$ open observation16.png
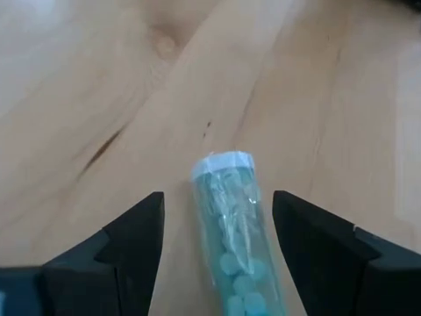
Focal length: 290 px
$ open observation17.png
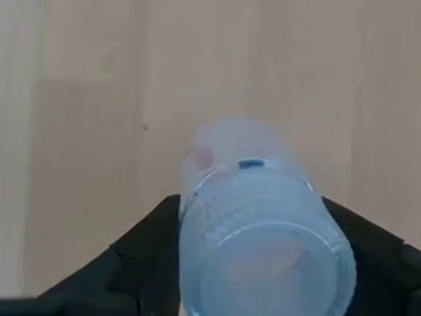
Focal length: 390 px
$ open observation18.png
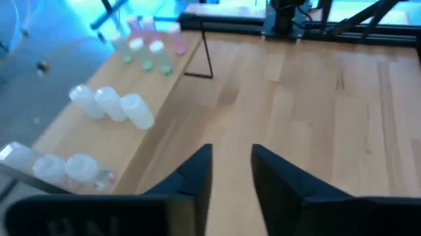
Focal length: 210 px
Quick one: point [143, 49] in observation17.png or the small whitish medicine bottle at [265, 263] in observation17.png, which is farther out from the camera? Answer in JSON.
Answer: {"answer": "point [143, 49] in observation17.png"}
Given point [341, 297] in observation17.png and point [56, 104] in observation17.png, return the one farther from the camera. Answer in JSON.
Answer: {"answer": "point [56, 104] in observation17.png"}
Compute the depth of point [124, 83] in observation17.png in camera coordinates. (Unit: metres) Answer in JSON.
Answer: {"answer_m": 0.175}
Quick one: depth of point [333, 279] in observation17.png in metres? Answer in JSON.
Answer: {"answer_m": 0.075}
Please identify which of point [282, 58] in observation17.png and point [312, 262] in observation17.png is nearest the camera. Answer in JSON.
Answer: {"answer": "point [312, 262] in observation17.png"}
